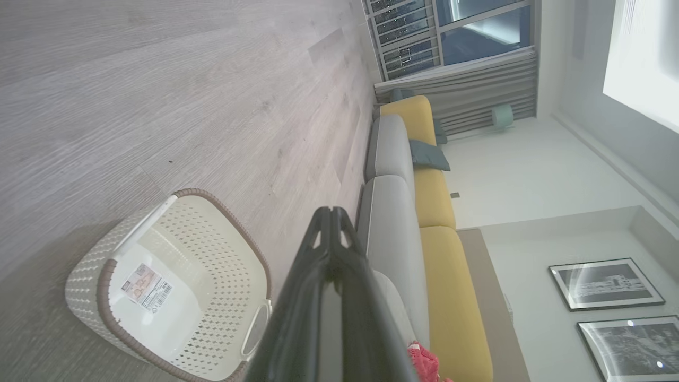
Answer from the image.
Give an estimate of the distance between the white handle near <265, 304> and the red garment near <425, 361>. Measure in mm. Digits only.
Answer: 448
how long the sticker is, in mm? Digits only.
Answer: 81
